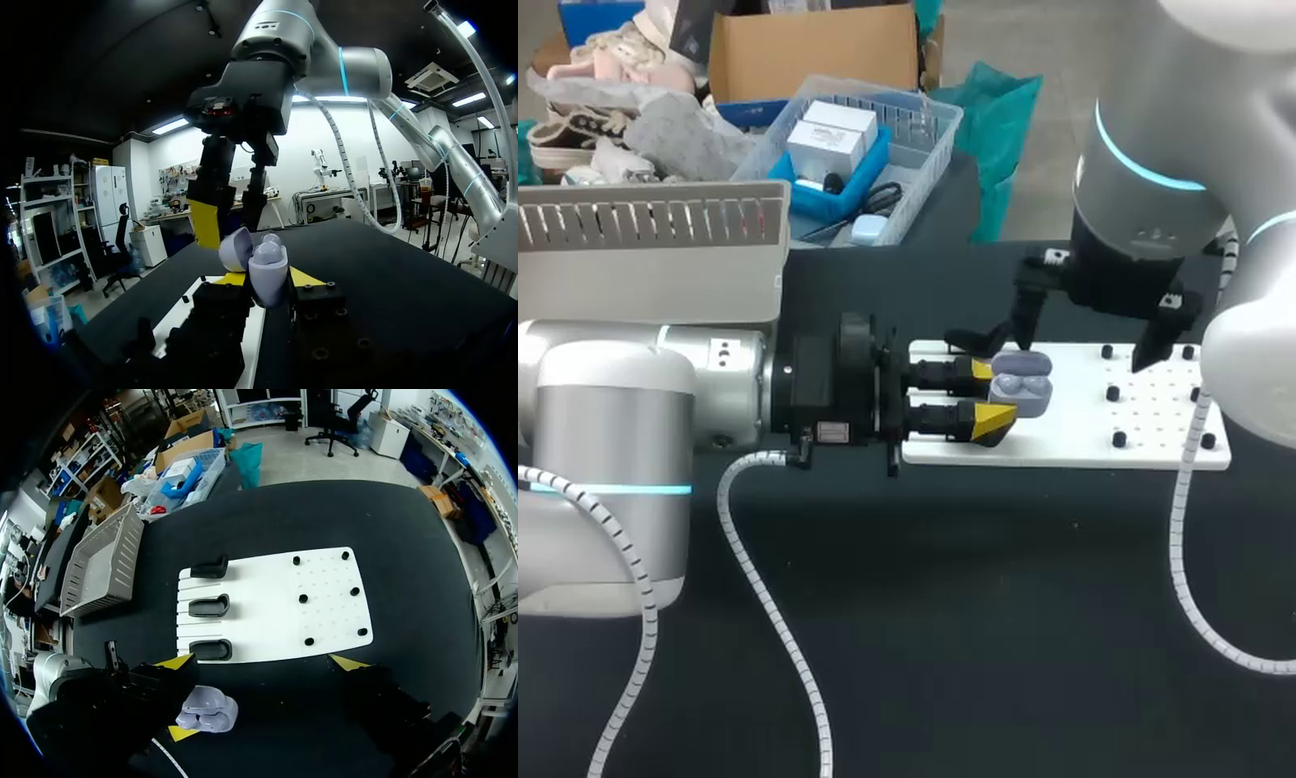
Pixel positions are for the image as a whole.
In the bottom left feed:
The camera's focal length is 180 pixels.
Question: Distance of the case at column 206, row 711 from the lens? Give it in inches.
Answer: The case at column 206, row 711 is at a depth of 3.7 in.

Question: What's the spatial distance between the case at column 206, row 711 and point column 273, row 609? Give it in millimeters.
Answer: The distance of the case at column 206, row 711 from point column 273, row 609 is about 170 mm.

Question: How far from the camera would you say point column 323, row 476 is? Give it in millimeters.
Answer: Point column 323, row 476 lies at roughly 1395 mm from the camera.

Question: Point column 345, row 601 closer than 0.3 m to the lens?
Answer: Yes

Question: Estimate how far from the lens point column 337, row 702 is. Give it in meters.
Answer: The camera is separated from point column 337, row 702 by 0.192 m.

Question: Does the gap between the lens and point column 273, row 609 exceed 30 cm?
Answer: No

